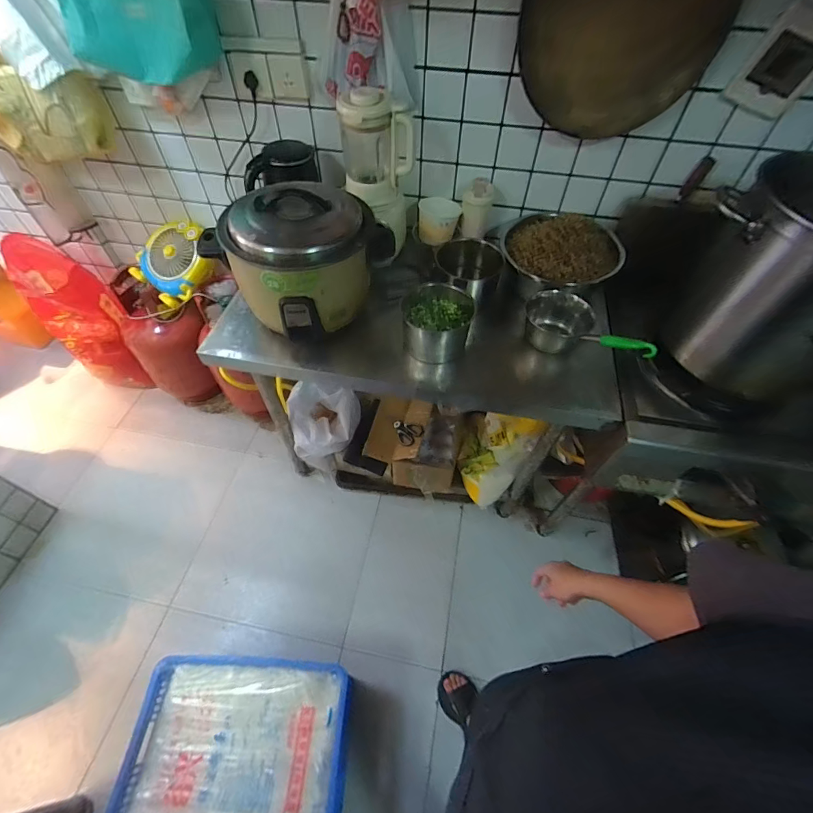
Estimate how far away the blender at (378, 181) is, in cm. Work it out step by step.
Edge pixels: (371, 87), (393, 257)
Real size ≈ 43.8 cm
Size in pixels = √((393 − 371)² + (257 − 87)²) = 171 px
Focal length ≈ 400 px
Distance = focal length × real size / size in pixels = 400 × 43.8 / 171 = 102.5 cm
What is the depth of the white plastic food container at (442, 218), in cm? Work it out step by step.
Edge pixels: (438, 196), (438, 246)
Real size ≈ 14.1 cm
Size in pixels = 246 − 196 = 50 px
Distance = focal length × real size / size in pixels = 400 × 14.1 / 50 = 112.8 cm
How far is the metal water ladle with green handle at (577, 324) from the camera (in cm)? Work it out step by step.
Edge pixels: (527, 341), (656, 346)
Real size ≈ 29.0 cm
Size in pixels = √((656 − 527)² + (346 − 341)²) = 129 px
Distance = focal length × real size / size in pixels = 400 × 29.0 / 129 = 89.9 cm
